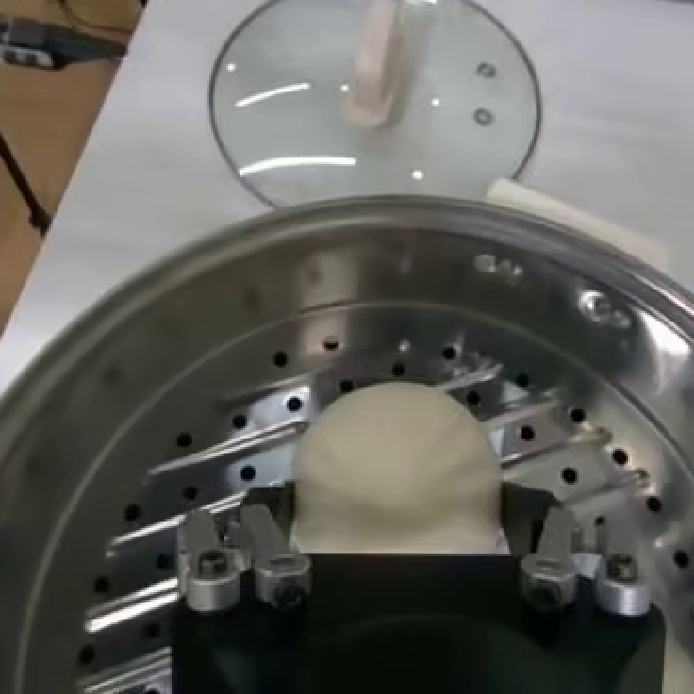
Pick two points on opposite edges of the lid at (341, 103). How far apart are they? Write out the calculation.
True size ≈ 27.3 cm
Opposite edges: (212, 103), (538, 103)
Apparent size = 538 − 212 = 326 px
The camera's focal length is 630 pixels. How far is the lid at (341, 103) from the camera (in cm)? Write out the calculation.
Depth = focal length × true size / apparent size = 630 × 27.3 / 326 = 52.8 cm
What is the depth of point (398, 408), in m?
0.234
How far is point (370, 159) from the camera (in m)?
0.497
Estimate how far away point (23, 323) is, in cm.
44.7
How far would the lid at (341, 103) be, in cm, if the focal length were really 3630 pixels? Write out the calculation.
Depth = focal length × true size / apparent size = 3630 × 27.3 / 326 = 304.0 cm
